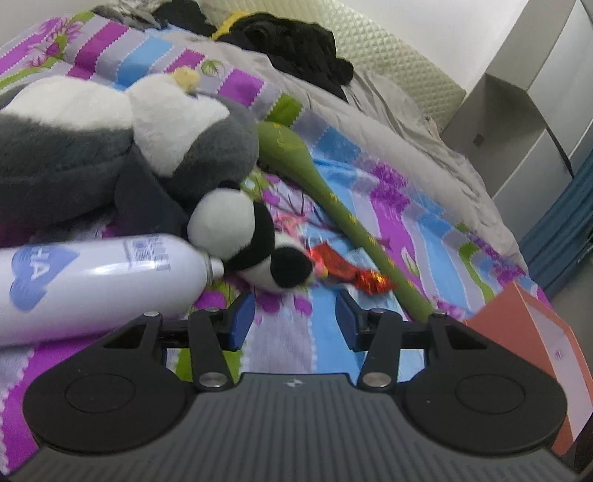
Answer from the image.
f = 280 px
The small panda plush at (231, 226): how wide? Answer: 58 mm
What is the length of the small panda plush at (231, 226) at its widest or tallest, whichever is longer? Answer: 102 mm
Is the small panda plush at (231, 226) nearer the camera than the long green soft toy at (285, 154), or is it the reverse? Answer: The small panda plush
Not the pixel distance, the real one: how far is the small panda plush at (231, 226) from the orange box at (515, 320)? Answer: 326 mm
